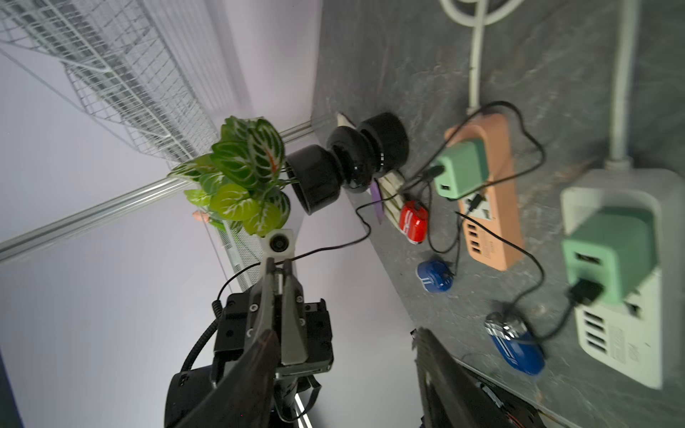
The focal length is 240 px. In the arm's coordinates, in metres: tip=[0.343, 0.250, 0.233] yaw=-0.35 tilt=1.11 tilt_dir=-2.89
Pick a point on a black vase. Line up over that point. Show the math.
Black vase: pixel (365, 152)
Where the gripper would land: (636, 132)
Gap right in the image ≈ -0.192 m
Gap up in the image ≈ -0.140 m
Image right, in the arm's axes = (cos(yaw), sin(yaw)) = (cos(-0.35), sin(-0.35)) = (0.939, -0.343)
Image up, in the arm's axes = (-sin(yaw), cos(yaw)) = (0.343, 0.939)
Move = gap right · image right + gap up · image up = -0.192 · (0.939, -0.343) + (-0.140) · (0.343, 0.939) = (-0.228, -0.066) m
Target = tip + move = (0.343, 0.250) + (-0.228, -0.066) = (0.115, 0.184) m
Distance to move = √((-0.228)² + (-0.066)²) = 0.237 m
Lined up to begin with (within 0.02 m)? 0.237 ≥ 0.02, so no
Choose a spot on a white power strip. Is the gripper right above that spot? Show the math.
White power strip: pixel (629, 335)
Where the gripper would land: (636, 132)
Gap right in the image ≈ 0.101 m (as if seen from straight overhead; perspective puts the point's pixel left of the landing spot)
Gap up in the image ≈ -0.097 m
Image right, in the arm's axes = (cos(yaw), sin(yaw)) = (cos(-0.35), sin(-0.35)) = (0.939, -0.343)
Image up, in the arm's axes = (-sin(yaw), cos(yaw)) = (0.343, 0.939)
Move = gap right · image right + gap up · image up = 0.101 · (0.939, -0.343) + (-0.097) · (0.343, 0.939) = (0.062, -0.126) m
Target = tip + move = (0.343, 0.250) + (0.062, -0.126) = (0.405, 0.124) m
Distance to move = √(0.062² + (-0.126)²) = 0.140 m
Lined up (within 0.02 m)? 0.140 ≥ 0.02, so no
